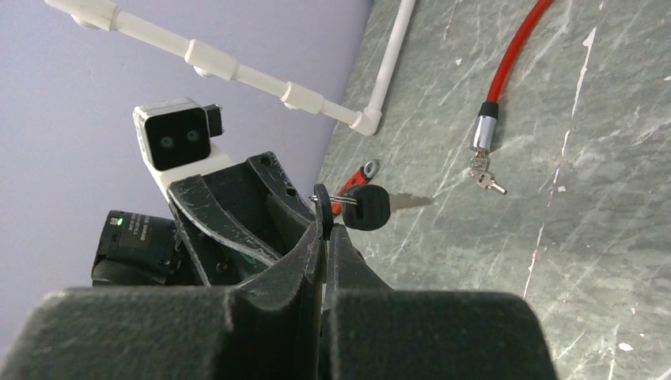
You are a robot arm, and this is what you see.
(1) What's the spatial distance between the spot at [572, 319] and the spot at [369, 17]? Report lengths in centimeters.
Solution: ~75.0 cm
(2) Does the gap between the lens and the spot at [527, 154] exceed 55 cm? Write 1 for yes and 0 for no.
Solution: 0
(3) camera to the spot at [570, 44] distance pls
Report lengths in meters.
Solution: ~0.372 m
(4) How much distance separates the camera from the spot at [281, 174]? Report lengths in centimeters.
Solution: ~24.8 cm
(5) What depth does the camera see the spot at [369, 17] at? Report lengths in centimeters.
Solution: ~81.8 cm
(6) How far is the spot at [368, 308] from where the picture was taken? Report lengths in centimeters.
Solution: ~3.2 cm
